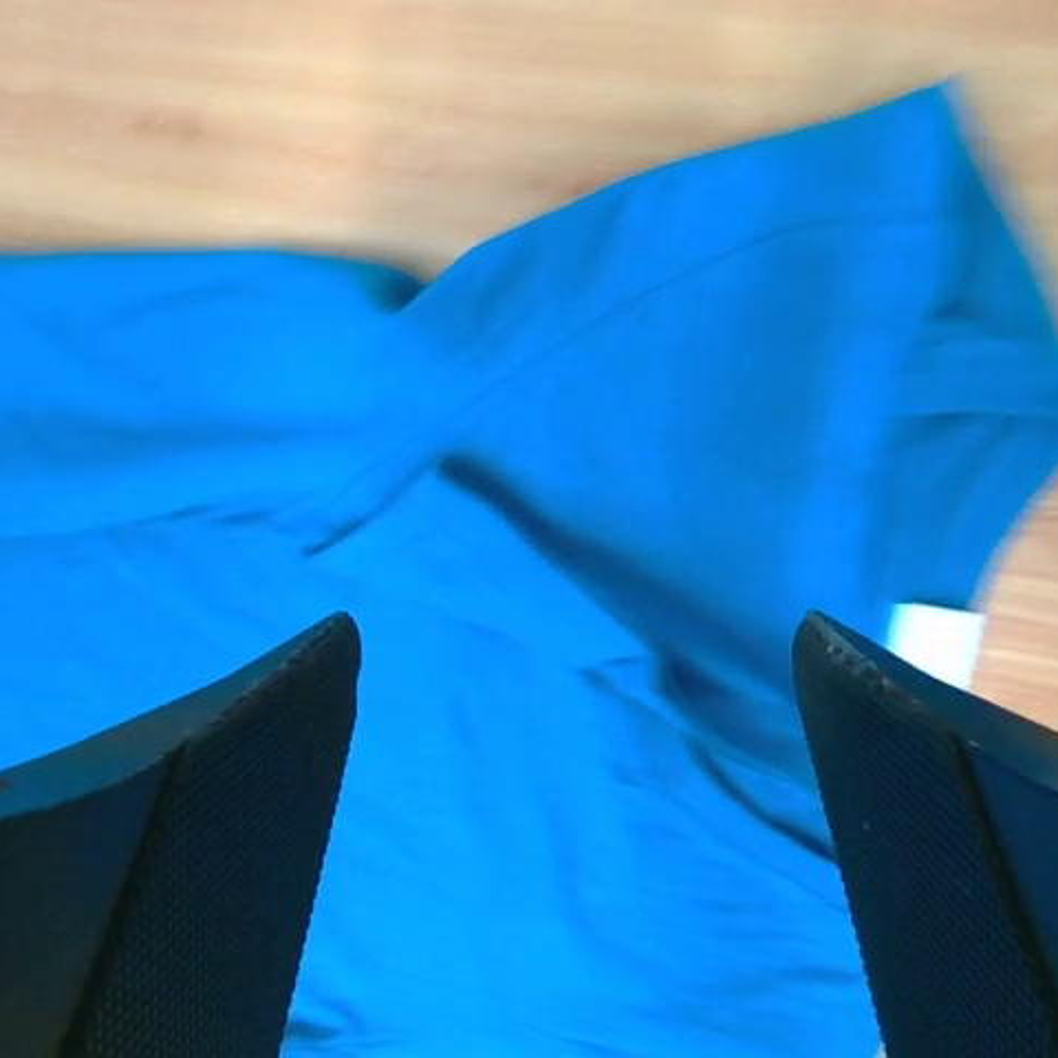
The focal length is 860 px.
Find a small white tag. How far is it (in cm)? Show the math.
Pixel: (940, 640)
Opposite edges: (890, 634), (976, 652)
Span in pixels = √((976 − 890)² + (652 − 634)²) = 88 px
Real span ≈ 2.7 cm
Distance = focal length × real span ÷ span in pixels = 860 × 2.7 ÷ 88 = 26.4 cm
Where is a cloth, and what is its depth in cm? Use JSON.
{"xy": [754, 386], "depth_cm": 24.9}
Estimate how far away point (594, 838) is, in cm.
29.6
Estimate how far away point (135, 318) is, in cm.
28.2
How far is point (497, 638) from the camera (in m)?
0.281
